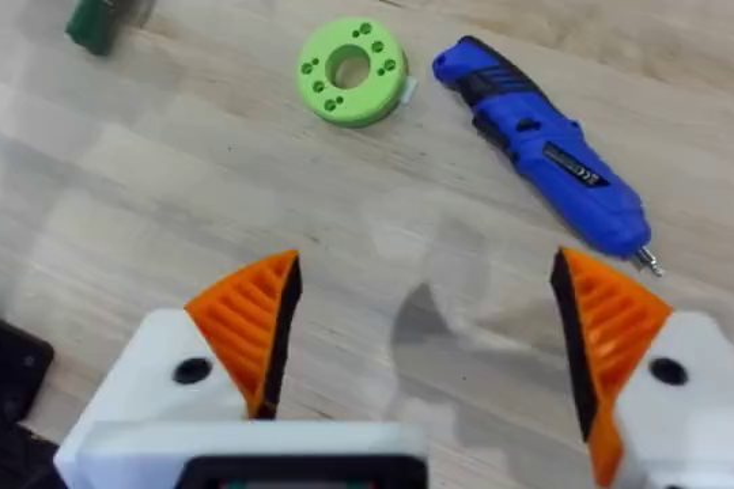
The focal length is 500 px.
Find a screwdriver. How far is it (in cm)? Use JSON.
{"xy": [541, 143], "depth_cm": 34.6}
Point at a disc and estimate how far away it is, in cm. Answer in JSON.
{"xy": [351, 71], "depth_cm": 41.8}
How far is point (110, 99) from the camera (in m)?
0.452
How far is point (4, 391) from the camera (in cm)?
42.0
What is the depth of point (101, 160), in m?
0.446
